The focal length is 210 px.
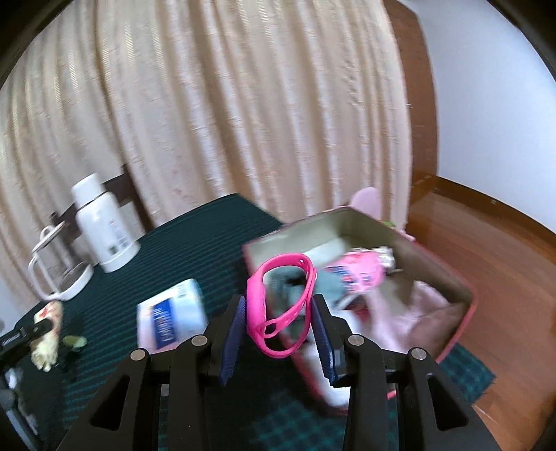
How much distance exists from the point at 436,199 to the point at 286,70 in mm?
2003

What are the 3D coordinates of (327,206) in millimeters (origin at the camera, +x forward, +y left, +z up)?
(1029, -239, 185)

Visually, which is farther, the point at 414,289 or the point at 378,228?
the point at 378,228

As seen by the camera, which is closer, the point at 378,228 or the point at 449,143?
the point at 378,228

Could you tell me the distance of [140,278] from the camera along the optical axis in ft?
1.22

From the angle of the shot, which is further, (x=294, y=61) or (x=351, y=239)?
(x=294, y=61)

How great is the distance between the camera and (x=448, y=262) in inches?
43.49

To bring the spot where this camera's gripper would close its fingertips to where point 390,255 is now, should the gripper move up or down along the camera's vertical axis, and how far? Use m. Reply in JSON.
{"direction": "up", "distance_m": 0.023}

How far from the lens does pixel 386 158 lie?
107.2cm

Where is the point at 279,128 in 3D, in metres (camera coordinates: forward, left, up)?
(0.708, -0.003, 0.424)

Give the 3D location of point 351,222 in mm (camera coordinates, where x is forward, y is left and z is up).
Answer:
(328, -115, 35)

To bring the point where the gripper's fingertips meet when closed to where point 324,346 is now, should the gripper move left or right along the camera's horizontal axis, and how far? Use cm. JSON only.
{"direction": "right", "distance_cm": 1.7}

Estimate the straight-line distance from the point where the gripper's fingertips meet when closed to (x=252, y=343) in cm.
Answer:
12.6

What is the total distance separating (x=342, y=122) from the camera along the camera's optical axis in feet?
2.76

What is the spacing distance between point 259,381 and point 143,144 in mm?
707

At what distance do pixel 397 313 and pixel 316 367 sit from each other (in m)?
0.13

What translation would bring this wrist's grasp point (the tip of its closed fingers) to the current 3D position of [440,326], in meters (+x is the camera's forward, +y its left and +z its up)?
(0.022, -0.155, -0.043)

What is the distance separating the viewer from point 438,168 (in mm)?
1758

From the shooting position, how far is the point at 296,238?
319mm

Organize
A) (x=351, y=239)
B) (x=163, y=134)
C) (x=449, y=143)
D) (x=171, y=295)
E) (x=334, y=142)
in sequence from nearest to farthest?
(x=171, y=295) → (x=351, y=239) → (x=163, y=134) → (x=334, y=142) → (x=449, y=143)

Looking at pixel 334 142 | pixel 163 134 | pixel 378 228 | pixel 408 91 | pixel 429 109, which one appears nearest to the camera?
pixel 378 228

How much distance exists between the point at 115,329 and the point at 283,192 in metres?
0.73

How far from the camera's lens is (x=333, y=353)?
0.07 meters

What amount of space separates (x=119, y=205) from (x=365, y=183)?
1.14m

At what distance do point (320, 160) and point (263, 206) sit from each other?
0.35 m

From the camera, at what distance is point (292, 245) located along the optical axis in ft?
1.06

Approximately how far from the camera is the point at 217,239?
1.420 feet
